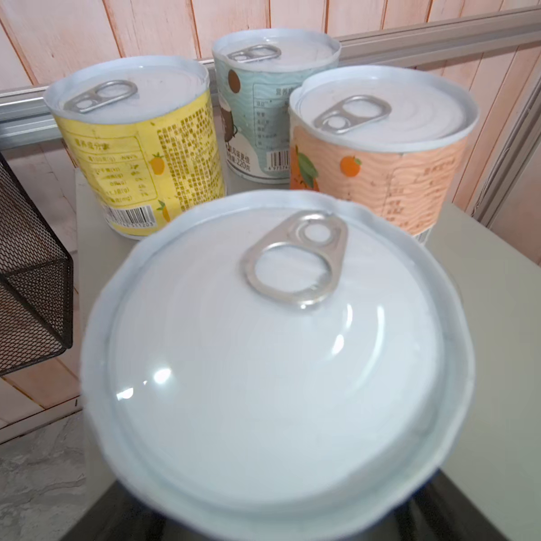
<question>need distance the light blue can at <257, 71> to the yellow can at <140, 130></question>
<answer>Around 6.9 cm</answer>
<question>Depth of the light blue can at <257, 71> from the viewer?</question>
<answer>Around 15.6 cm</answer>
